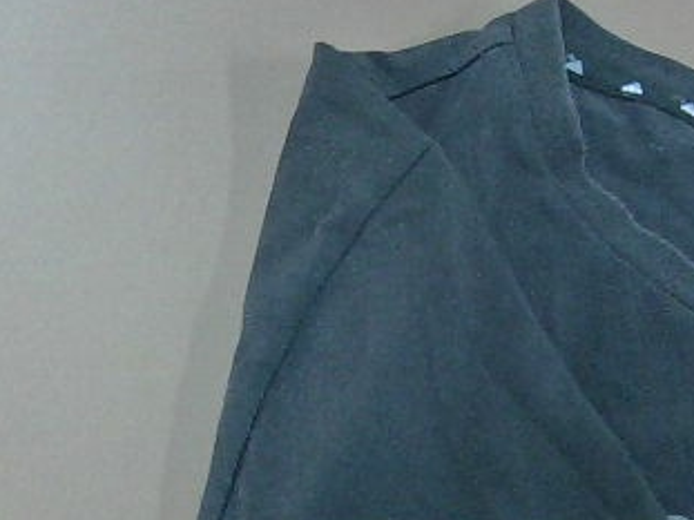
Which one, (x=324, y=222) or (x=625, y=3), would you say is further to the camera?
(x=625, y=3)

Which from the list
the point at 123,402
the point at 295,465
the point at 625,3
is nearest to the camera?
the point at 295,465

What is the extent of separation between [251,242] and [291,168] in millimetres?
39

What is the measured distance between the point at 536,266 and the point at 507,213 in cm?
1.8

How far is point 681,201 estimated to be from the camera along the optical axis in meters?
0.320

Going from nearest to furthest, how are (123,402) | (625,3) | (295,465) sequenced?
(295,465) < (123,402) < (625,3)

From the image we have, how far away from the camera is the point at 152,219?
330 millimetres

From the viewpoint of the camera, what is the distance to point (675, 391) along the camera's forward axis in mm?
292

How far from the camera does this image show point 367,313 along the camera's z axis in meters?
0.277

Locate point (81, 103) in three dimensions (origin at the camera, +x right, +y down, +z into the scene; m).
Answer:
(-0.084, -0.049, 0.347)

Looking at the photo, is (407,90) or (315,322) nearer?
(315,322)

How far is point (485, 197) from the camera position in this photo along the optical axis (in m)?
0.305

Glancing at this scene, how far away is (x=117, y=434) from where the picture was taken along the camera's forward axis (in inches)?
11.46

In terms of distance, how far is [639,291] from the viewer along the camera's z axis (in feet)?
0.996

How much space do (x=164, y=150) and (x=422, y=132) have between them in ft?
0.285

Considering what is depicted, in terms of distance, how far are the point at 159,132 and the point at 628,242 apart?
0.502 feet

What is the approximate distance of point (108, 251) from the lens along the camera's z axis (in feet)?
1.060

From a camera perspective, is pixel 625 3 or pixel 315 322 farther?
pixel 625 3

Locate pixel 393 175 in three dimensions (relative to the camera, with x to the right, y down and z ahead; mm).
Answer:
(13, -24, 294)

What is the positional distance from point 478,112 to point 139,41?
0.122 metres

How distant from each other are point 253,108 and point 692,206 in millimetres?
146

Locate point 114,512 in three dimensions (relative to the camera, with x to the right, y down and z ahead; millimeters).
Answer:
(-61, 66, 277)

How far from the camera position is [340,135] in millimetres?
298
